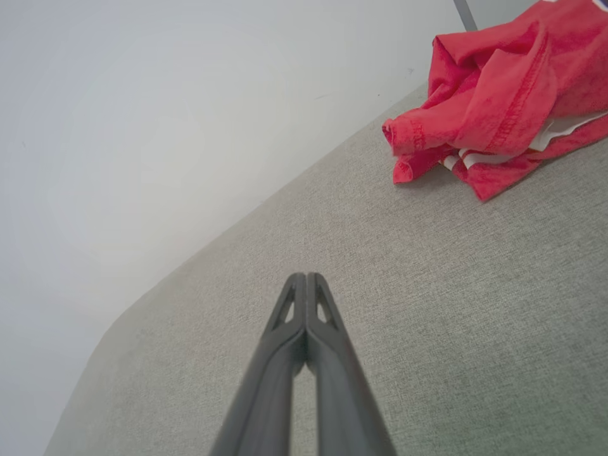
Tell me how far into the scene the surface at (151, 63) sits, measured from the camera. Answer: 21.6 inches
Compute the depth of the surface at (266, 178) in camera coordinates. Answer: 26.7 inches
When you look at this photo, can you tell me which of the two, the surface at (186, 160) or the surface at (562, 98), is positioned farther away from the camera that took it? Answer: The surface at (186, 160)
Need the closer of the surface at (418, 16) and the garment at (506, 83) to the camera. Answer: The garment at (506, 83)
